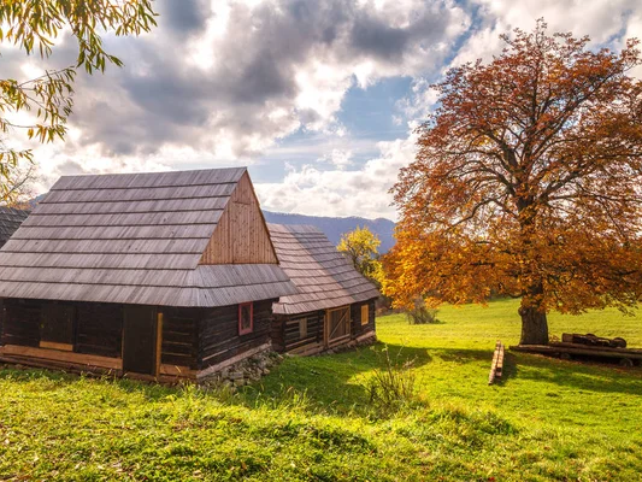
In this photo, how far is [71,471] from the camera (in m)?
4.56

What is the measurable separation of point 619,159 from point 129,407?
648 inches

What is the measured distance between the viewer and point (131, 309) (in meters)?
10.5

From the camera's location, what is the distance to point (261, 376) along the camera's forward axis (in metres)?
11.6

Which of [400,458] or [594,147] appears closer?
[400,458]

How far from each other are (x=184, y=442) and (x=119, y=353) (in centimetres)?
653

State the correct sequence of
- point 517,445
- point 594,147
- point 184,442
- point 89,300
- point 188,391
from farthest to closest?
1. point 594,147
2. point 89,300
3. point 188,391
4. point 517,445
5. point 184,442

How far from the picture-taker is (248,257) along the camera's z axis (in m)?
12.9

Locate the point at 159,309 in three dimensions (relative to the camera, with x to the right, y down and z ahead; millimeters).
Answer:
(-4299, 1815, 10285)

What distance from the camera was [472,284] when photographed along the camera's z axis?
14.9 m

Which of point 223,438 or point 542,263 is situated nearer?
point 223,438

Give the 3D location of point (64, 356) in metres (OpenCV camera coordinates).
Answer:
(-7.41, 3.33, 11.17)

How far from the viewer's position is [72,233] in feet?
40.8

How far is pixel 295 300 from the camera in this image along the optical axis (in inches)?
604

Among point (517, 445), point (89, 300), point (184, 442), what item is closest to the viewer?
point (184, 442)

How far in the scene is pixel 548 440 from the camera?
666 cm

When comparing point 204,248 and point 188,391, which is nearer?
point 188,391

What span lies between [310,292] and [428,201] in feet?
20.9

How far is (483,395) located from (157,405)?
8.41m

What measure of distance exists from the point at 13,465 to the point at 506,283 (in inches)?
597

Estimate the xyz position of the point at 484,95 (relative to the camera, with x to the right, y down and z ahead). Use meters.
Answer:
(6.68, -5.92, 15.71)

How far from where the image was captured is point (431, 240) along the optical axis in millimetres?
15644

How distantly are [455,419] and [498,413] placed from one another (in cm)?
124
